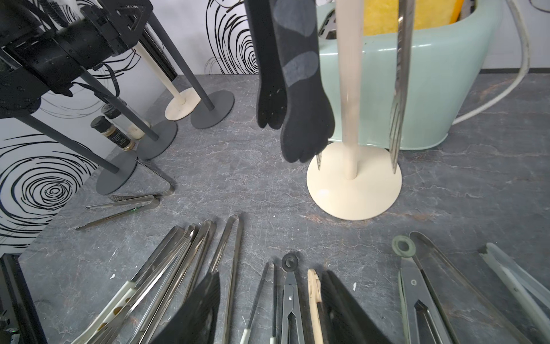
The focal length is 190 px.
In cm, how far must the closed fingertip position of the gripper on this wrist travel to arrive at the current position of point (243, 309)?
22.1

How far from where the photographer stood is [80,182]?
25.26 inches

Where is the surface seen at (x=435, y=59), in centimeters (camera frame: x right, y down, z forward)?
(16.5, -10.3, 19.0)

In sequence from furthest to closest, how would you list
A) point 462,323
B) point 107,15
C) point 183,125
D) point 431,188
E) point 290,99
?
point 183,125, point 107,15, point 431,188, point 462,323, point 290,99

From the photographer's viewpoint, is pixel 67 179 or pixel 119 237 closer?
pixel 119 237

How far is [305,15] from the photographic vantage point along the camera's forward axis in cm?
9.1

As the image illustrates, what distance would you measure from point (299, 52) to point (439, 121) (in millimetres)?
245

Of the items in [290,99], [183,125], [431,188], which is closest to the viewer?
[290,99]

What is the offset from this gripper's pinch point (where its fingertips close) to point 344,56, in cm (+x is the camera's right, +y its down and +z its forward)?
(6.1, -13.8, 6.2)

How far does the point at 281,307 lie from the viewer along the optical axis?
0.823 feet

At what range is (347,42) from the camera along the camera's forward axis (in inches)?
5.85

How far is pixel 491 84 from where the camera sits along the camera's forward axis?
31.0 cm

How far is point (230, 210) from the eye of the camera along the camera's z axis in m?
0.361

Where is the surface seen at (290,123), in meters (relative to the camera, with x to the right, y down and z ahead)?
(0.014, -0.028, 0.123)

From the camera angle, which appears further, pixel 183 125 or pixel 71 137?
pixel 71 137

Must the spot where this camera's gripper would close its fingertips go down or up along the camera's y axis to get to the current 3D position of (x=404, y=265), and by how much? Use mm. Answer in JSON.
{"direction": "down", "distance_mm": 49}

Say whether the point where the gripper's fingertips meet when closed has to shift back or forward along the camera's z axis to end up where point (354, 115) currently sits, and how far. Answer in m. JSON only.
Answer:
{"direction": "forward", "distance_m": 0.110}

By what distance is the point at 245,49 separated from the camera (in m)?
0.567

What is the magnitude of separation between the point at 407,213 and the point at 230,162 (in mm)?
326

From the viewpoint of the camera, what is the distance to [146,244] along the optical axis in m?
0.387

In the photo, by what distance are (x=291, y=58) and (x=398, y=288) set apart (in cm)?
26.3

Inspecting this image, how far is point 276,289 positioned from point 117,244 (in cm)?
37.1

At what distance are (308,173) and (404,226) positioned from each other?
153 millimetres

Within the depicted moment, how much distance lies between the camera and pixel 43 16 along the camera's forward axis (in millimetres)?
289

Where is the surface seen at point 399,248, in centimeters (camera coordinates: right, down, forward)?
(15.5, 8.6, 22.7)

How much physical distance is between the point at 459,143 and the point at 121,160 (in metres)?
0.778

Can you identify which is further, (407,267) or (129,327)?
(129,327)
